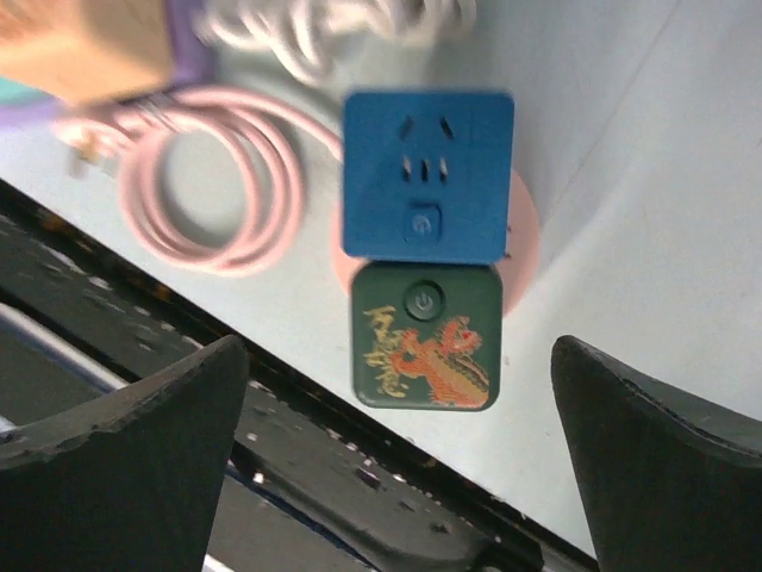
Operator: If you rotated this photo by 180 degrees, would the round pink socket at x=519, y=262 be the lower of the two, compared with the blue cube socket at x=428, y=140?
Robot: no
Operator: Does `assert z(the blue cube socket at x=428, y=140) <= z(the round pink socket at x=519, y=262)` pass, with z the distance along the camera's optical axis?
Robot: yes
